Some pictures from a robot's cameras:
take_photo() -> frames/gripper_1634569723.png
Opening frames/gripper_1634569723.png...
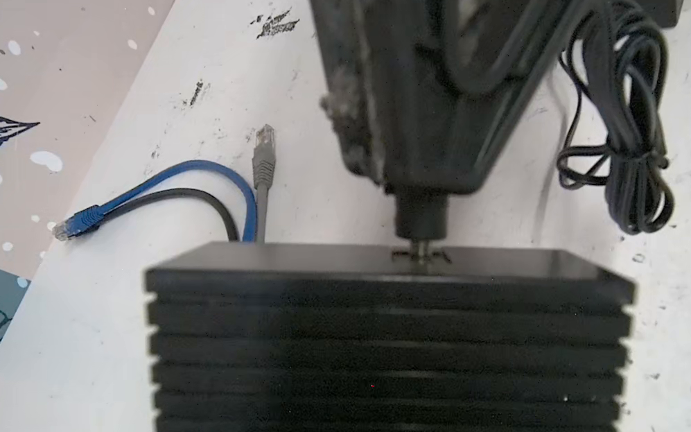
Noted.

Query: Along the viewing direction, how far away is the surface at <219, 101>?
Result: 40.5 cm
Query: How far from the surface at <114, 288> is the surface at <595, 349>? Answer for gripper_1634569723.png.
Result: 37.1 cm
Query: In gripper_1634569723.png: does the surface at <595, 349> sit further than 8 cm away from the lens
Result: no
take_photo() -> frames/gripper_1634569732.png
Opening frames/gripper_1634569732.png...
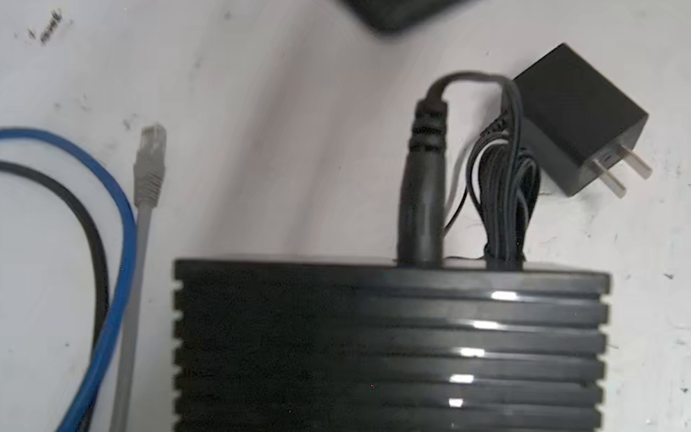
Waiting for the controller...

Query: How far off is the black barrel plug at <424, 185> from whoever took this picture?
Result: 8.1 cm
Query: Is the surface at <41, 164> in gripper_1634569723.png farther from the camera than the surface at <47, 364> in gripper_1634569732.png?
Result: yes
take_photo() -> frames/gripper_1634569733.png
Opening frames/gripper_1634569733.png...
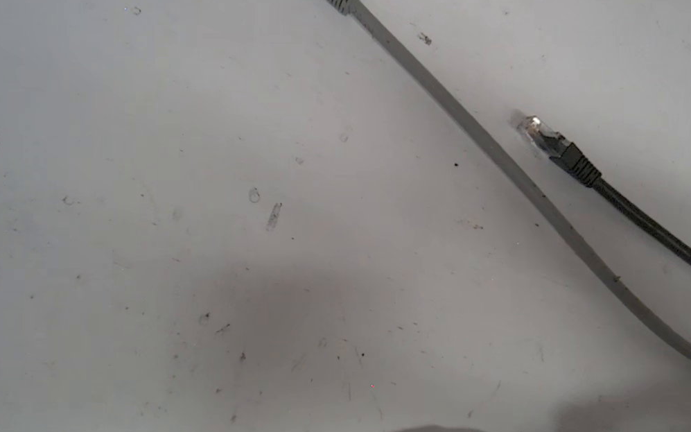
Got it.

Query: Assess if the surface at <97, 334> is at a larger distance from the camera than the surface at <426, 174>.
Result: no
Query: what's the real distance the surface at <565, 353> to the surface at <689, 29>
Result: 20.4 cm
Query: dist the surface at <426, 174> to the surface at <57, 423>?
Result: 16.3 cm
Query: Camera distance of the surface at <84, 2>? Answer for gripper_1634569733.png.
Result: 20.1 cm
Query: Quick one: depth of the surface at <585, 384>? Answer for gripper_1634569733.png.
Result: 19.2 cm
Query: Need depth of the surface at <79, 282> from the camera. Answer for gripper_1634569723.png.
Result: 40.2 cm
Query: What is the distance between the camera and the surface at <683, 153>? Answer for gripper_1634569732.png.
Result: 19.8 cm
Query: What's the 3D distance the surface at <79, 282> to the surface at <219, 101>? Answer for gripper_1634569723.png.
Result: 18.3 cm
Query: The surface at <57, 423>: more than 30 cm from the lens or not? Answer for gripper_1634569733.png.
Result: no
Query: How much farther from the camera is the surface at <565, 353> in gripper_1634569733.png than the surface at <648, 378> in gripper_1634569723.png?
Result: 5.5 cm
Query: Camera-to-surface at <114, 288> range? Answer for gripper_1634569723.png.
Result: 36.5 cm
